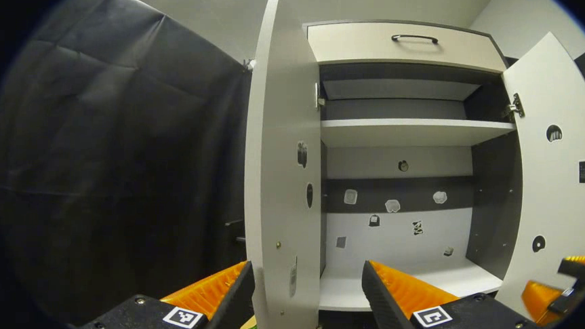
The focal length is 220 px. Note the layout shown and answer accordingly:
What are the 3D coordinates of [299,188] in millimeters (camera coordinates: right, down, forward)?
(9, 36, 284)

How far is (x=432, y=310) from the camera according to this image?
0.058 meters

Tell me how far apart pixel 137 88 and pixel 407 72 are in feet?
2.501

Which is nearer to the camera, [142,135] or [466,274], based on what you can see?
[466,274]

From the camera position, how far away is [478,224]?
1.487 feet

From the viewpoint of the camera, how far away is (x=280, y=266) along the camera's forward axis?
0.671 feet

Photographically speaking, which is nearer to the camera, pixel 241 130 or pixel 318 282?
pixel 318 282

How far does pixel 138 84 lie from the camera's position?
0.492 meters

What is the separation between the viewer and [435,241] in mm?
541

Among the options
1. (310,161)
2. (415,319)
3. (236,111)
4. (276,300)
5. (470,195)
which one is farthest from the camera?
(236,111)

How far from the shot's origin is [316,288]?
0.376 m

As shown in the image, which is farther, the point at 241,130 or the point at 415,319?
the point at 241,130

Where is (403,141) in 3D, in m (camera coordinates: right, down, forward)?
(0.305, -0.074, 0.538)

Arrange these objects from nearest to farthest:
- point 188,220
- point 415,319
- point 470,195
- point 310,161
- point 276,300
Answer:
point 415,319 < point 276,300 < point 310,161 < point 470,195 < point 188,220

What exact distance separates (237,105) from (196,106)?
13.31 inches

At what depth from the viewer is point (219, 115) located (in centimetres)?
93.8

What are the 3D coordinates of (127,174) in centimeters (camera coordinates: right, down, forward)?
(-46.3, 2.9, 47.9)

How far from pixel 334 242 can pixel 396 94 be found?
22.40 inches

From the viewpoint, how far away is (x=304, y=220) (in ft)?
0.991

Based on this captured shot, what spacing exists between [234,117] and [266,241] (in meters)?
0.991

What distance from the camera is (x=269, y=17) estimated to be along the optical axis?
199 mm

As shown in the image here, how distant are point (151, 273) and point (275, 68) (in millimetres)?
713

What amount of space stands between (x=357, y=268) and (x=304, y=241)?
0.424 m
